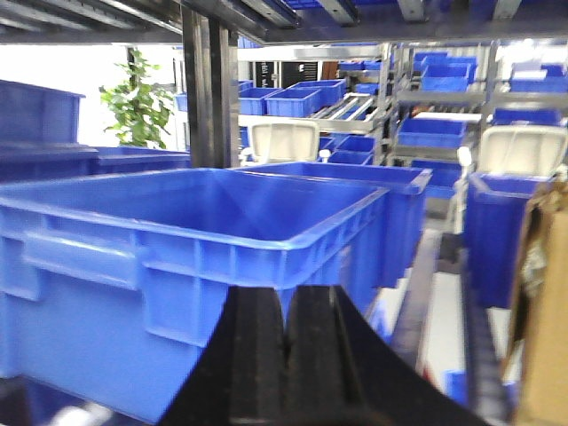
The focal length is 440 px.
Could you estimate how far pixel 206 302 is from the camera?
1.015ft

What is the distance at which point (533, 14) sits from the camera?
851mm

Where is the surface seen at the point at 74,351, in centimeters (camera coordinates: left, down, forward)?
(17.3, 12.9, 37.0)

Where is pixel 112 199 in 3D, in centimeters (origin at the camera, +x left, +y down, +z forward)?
(21.1, 0.2, 55.0)

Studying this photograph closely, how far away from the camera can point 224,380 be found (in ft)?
0.258

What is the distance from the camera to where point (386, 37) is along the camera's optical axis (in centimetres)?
93.7

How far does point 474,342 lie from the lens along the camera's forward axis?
0.540 m

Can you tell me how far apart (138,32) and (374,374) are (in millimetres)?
1185

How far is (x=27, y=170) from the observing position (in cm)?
76.9

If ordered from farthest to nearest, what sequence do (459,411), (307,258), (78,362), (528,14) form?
(528,14), (78,362), (307,258), (459,411)

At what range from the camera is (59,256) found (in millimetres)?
334

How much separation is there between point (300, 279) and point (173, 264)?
0.091 meters

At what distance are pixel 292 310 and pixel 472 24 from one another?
37.38 inches

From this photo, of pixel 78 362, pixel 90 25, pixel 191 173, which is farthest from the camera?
pixel 90 25

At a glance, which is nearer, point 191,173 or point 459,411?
point 459,411

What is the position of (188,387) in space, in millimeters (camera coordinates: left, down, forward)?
(16, 33, 77)

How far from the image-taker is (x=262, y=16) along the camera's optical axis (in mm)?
942

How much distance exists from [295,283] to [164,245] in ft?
0.320

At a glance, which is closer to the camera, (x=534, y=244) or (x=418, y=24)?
(x=534, y=244)

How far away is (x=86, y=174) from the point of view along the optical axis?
0.826 meters

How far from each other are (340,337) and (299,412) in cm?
2.5

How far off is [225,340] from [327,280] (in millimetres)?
289

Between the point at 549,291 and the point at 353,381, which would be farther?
the point at 549,291
